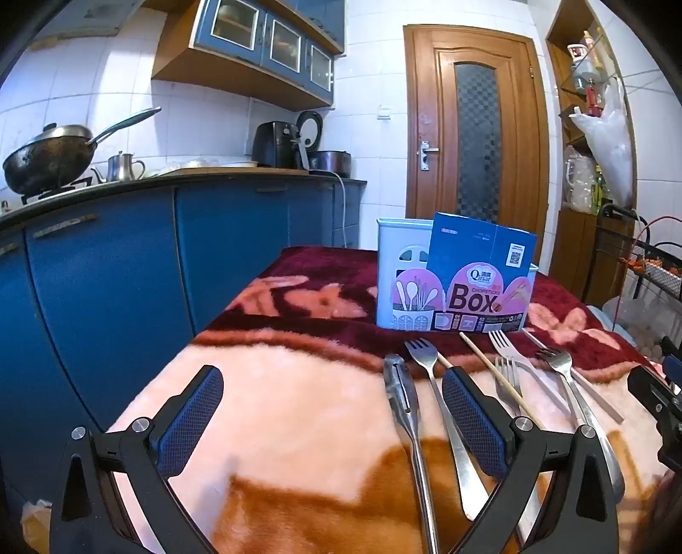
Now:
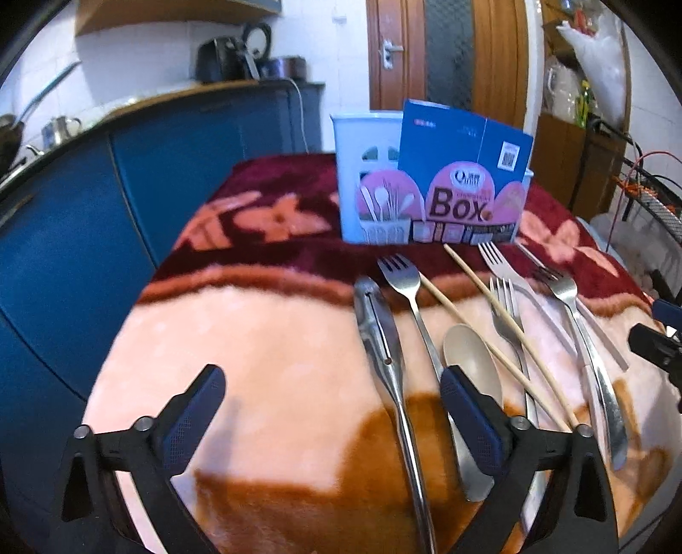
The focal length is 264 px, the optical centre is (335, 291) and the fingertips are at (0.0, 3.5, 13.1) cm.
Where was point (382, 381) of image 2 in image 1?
[402, 425]
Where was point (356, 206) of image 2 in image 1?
[391, 297]
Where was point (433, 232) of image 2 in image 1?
[451, 321]
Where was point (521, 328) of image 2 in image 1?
[520, 394]
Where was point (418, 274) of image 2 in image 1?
[436, 353]
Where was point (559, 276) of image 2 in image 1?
[557, 352]
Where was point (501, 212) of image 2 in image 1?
[509, 304]
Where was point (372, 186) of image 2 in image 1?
[405, 281]
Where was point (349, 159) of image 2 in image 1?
[389, 258]
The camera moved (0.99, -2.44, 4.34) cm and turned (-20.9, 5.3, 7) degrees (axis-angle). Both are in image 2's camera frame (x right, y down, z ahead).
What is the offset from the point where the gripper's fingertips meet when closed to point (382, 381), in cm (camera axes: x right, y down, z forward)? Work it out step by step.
Same point in image 1: (402, 425)
Lens distortion: too large to triangulate
Depth by eye ~ 12.9 cm
Right of the camera ~ 2.4 cm
Down from the camera ~ 4.6 cm
From the fingertips = (right, down, depth) - fingertips = (2.4, 4.6, 12.9) - (0.0, 3.5, 13.1) = (2.4, 1.1, -0.2) cm
Between the fingers? maybe
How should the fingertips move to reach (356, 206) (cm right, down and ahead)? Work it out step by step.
Same point in image 1: (391, 297)
Lens distortion: too large to triangulate
Depth by eye ~ 20.5 cm
Right of the camera ~ 1.7 cm
Down from the camera ~ -6.9 cm
From the fingertips = (right, down, depth) - fingertips = (1.7, -6.9, 20.5) - (0.0, 3.5, 13.1) = (1.7, -10.4, 7.4) cm
Between the fingers? no
